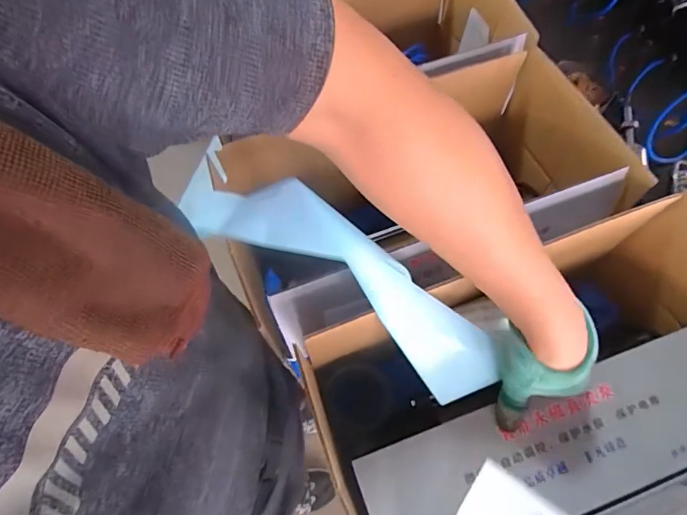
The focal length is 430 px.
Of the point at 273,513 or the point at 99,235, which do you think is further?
the point at 273,513

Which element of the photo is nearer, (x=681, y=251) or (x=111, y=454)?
(x=111, y=454)

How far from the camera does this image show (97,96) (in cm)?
18.7

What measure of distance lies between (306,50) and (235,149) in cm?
28.3

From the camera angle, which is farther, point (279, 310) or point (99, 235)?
point (279, 310)

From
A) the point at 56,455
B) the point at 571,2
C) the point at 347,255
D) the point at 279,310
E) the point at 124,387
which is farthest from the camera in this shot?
the point at 571,2

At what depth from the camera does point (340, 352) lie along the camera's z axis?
18.61 inches

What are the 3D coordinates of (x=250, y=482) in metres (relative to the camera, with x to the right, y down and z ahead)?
(-0.082, 0.197, 0.369)

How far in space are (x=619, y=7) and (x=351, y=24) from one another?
3.117 feet

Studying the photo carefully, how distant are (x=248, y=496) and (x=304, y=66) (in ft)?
1.15

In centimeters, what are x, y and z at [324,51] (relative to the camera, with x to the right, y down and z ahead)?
(-1.0, -10.9, 22.5)

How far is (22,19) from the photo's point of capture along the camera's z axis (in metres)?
0.15

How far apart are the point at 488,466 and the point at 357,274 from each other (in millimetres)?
176

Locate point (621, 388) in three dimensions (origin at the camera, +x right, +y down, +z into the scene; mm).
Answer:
(280, 133, 438)

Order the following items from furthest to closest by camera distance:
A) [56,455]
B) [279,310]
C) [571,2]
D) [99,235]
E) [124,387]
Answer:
[571,2]
[279,310]
[124,387]
[56,455]
[99,235]

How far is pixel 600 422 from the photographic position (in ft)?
1.40

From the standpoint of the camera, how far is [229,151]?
48.5cm

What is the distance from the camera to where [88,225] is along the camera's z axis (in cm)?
15.5

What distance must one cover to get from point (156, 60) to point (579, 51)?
3.410 ft

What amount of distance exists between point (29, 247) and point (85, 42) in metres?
0.09

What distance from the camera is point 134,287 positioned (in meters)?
0.18

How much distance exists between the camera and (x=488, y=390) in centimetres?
43.2

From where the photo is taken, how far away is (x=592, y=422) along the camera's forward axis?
428mm
